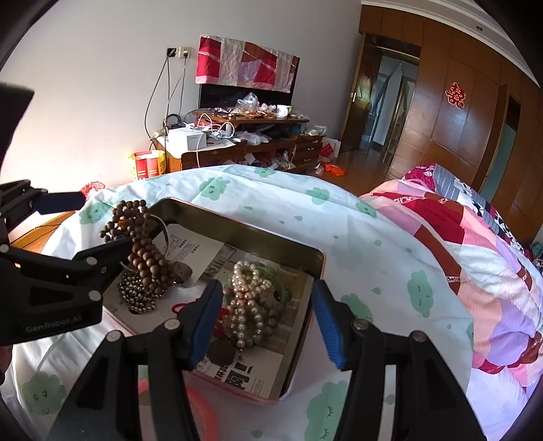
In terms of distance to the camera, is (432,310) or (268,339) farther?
(432,310)

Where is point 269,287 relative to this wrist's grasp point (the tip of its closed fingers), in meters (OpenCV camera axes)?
(0.003, 0.014, 0.053)

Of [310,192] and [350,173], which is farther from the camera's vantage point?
[350,173]

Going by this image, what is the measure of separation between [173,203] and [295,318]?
0.19 m

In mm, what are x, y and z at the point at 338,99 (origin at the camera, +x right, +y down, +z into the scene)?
(1005, -1788, 2295)

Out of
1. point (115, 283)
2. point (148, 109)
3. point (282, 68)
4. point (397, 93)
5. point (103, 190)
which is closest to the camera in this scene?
point (115, 283)

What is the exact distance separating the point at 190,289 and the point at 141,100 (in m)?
1.41

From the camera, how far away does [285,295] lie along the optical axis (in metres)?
0.20

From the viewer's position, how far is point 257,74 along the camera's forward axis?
125.7 cm

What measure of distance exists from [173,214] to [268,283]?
0.505 feet

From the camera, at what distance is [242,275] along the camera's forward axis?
17.8 cm

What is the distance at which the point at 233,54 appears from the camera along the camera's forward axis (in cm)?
102.7

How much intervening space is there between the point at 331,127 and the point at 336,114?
0.22 m

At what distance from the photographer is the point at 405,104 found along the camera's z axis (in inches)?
105.31

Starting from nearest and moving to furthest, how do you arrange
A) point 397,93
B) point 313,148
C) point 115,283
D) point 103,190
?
point 115,283 < point 103,190 < point 313,148 < point 397,93

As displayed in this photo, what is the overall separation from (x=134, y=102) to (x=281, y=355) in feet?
4.93

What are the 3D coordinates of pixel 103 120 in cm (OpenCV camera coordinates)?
(-102.8, -69.9, 87.5)

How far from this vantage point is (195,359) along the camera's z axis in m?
0.07

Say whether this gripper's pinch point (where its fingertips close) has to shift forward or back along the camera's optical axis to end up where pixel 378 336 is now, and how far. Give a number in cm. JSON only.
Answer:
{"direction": "back", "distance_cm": 6.5}

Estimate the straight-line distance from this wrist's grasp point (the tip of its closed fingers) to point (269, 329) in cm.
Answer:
5.1

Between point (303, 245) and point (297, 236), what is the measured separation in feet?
0.27

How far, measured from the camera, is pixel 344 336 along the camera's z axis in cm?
6.8

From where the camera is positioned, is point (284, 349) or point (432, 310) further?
point (432, 310)

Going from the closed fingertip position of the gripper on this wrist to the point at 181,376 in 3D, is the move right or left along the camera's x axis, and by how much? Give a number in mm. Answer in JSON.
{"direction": "left", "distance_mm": 29}

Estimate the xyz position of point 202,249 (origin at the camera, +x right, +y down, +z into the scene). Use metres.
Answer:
(-0.074, 0.021, 0.239)

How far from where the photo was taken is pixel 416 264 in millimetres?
250

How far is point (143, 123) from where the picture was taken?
3.576 ft
